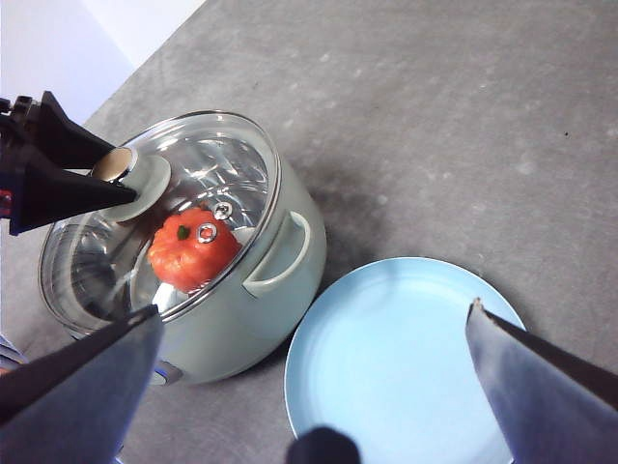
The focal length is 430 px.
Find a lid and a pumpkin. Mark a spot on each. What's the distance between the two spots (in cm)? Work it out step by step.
Lid: pixel (209, 159), depth ≈ 46.3 cm
Pumpkin: pixel (194, 246), depth ≈ 39.4 cm
Gap in the image plane ≈ 8.9 cm
Depth gap = 46.3 - 39.4 = 6.9 cm
Total distance = √(gap in the image plane² + depth gap²) = √(8.9² + 6.9²) = 11.3 cm
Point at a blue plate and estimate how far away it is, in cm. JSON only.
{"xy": [380, 369], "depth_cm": 37.3}
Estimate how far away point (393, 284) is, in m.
0.405
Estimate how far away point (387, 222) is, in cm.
45.8
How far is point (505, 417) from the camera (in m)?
0.110
